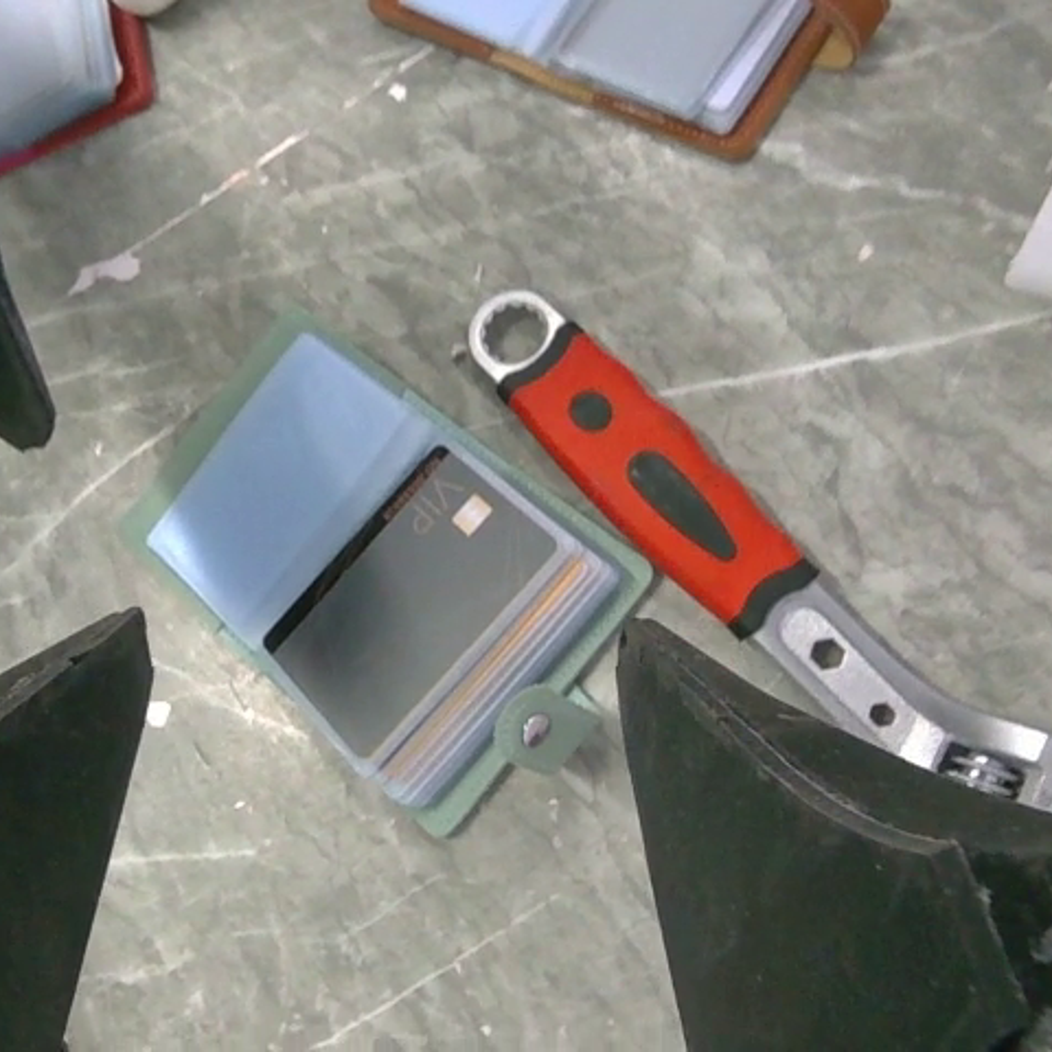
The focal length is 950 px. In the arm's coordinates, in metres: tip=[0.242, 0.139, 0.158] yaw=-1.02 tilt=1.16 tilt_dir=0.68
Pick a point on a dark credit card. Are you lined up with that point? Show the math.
Dark credit card: pixel (426, 597)
Spot straight below the gripper: (510, 698)
Gap right in the picture: about -0.030 m
Gap up in the picture: about 0.033 m
Picture right, in the arm's axes = (cos(yaw), sin(yaw)) = (cos(-1.02), sin(-1.02)) = (0.523, -0.852)
Picture up, in the arm's axes = (-sin(yaw), cos(yaw)) = (0.852, 0.523)
Move = gap right * picture right + gap up * picture up = -0.030 * (0.523, -0.852) + 0.033 * (0.852, 0.523) = (0.012, 0.043) m
New position = tip + move = (0.242, 0.139) + (0.012, 0.043) = (0.254, 0.182) m
Distance to move = sqrt(0.012^2 + 0.043^2) = 0.045 m
Lined up (within 0.02 m)? 0.045 >= 0.02, so no
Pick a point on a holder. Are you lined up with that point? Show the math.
Holder: pixel (382, 647)
Spot straight below the gripper: (510, 698)
Gap right in the picture: about -0.044 m
Gap up in the picture: about 0.019 m
Picture right, in the arm's axes = (cos(yaw), sin(yaw)) = (cos(-1.02), sin(-1.02)) = (0.523, -0.852)
Picture up, in the arm's axes = (-sin(yaw), cos(yaw)) = (0.852, 0.523)
Move = gap right * picture right + gap up * picture up = -0.044 * (0.523, -0.852) + 0.019 * (0.852, 0.523) = (-0.007, 0.047) m
New position = tip + move = (0.242, 0.139) + (-0.007, 0.047) = (0.235, 0.186) m
Distance to move = sqrt((-0.007)^2 + 0.047^2) = 0.048 m
Lined up (within 0.02 m)? 0.048 >= 0.02, so no
